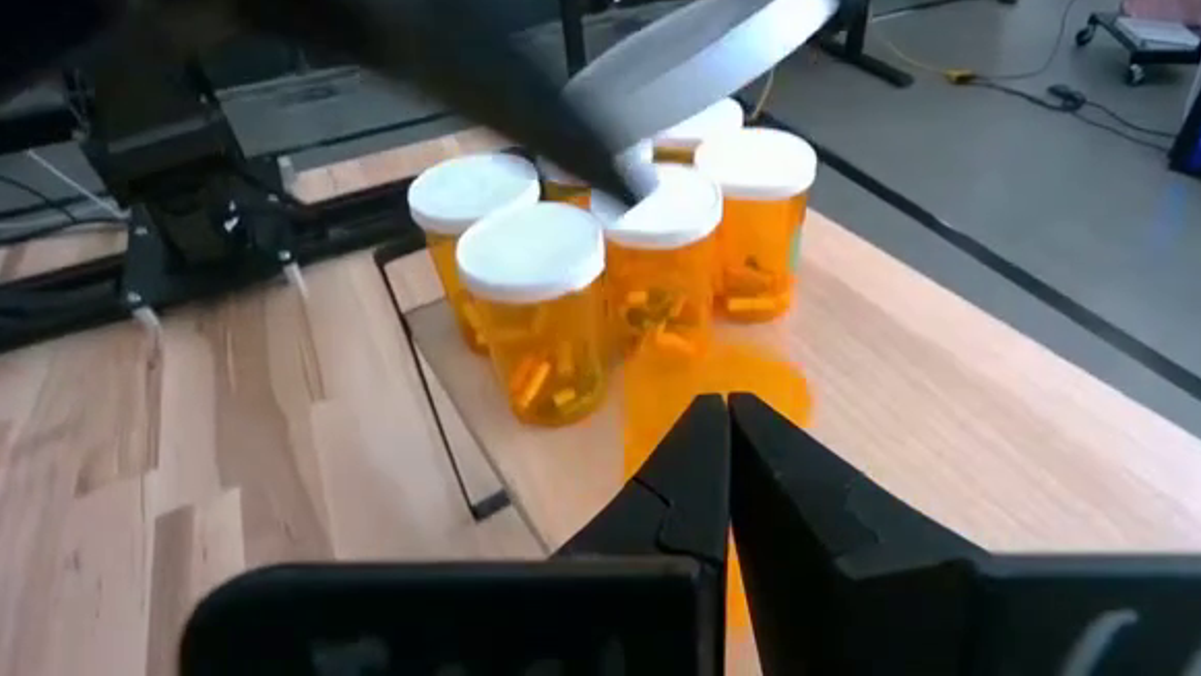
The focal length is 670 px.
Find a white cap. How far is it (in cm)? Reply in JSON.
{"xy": [530, 259], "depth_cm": 19.8}
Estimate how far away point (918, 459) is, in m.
0.218
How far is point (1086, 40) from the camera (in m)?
3.113
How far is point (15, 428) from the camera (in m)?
0.432
